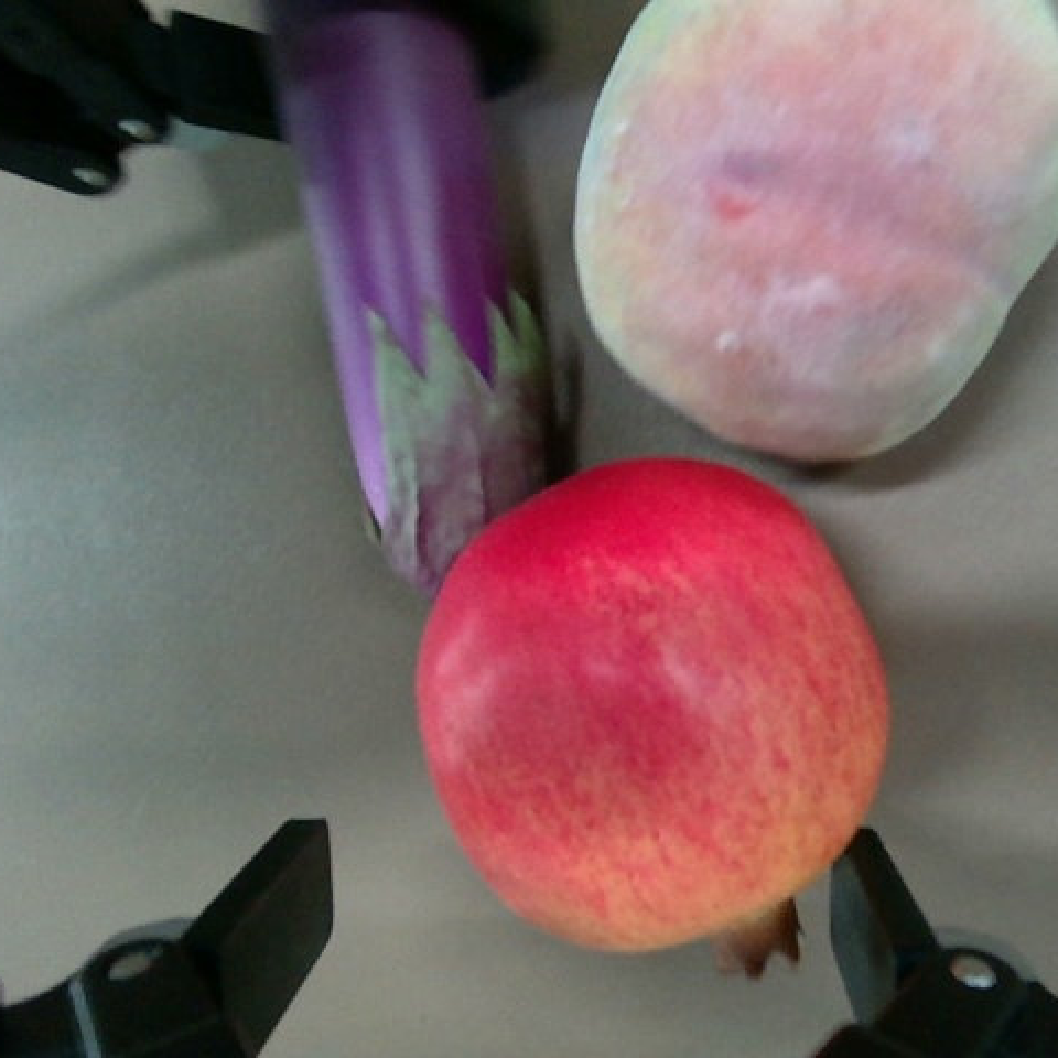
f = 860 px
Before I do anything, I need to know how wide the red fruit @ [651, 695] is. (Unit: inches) approx. 2.8 in
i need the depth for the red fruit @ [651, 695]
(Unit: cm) approx. 11.5 cm
